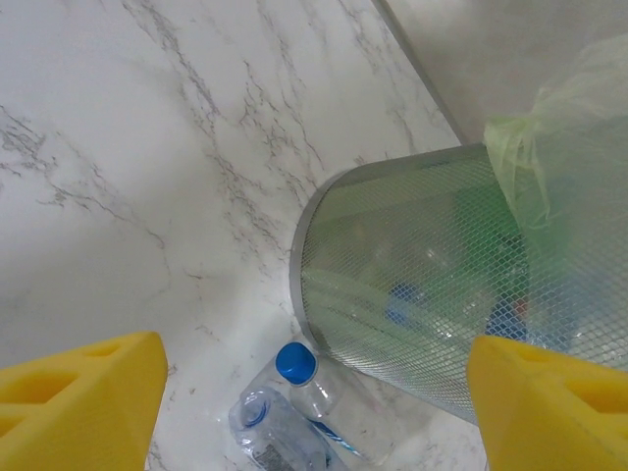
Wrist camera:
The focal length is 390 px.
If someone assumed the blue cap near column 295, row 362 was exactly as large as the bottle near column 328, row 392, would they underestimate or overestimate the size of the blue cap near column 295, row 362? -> overestimate
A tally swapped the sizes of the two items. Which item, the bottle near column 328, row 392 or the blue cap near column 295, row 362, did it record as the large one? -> the blue cap
